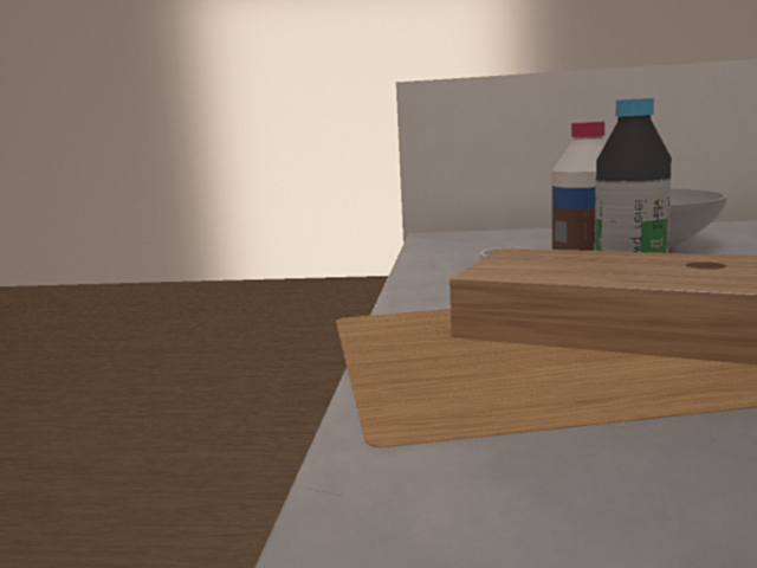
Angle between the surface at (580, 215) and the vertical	0 deg
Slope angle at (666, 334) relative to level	90 deg
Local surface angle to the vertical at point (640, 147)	28 deg
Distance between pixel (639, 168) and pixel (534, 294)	17.2 centimeters
